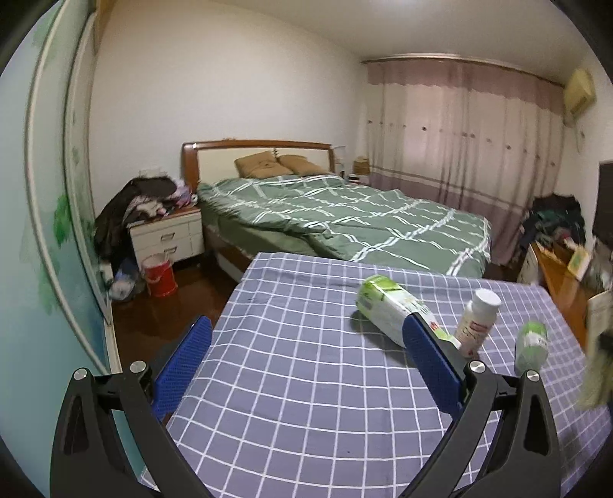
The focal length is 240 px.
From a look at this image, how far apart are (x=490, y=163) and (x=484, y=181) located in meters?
0.249

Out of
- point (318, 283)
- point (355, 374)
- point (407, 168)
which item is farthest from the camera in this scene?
point (407, 168)

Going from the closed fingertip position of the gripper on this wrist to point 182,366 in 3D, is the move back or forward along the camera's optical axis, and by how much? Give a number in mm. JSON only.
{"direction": "back", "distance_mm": 55}

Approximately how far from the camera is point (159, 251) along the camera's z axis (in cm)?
153.5

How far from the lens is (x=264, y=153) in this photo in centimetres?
221.6

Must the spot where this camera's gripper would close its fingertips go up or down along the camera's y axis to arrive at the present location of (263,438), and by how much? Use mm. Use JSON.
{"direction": "down", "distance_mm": 125}

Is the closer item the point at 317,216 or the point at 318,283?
the point at 318,283

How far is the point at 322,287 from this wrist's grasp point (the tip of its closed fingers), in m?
0.241

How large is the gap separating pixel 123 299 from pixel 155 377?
1.813 m

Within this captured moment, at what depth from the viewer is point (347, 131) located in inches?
121.81

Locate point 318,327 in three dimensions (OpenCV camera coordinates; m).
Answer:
(0.018, 0.097, 0.293)

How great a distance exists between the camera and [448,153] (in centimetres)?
239.3

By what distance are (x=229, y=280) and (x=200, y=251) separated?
14.71 inches

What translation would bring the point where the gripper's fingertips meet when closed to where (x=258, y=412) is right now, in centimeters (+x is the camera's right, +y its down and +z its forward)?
(-4.2, 11.3, 4.8)

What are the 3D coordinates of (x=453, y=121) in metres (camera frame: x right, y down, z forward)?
(1.888, -1.659, 2.199)

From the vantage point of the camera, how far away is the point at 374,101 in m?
2.876

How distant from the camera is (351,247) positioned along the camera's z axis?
38.11 inches

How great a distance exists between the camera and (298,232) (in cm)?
112.1

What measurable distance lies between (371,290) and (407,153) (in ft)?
10.393

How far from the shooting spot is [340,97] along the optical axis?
9.099ft

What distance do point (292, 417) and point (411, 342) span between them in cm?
14.8

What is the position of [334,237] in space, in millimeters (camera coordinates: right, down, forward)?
(137, -66, 1054)

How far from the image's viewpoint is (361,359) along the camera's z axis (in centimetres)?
24.3

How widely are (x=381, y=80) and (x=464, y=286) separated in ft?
11.803

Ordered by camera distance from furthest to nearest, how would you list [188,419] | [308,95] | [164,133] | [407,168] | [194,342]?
1. [407,168]
2. [308,95]
3. [164,133]
4. [188,419]
5. [194,342]

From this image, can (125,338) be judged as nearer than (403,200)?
Yes

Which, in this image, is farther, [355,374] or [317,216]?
[317,216]
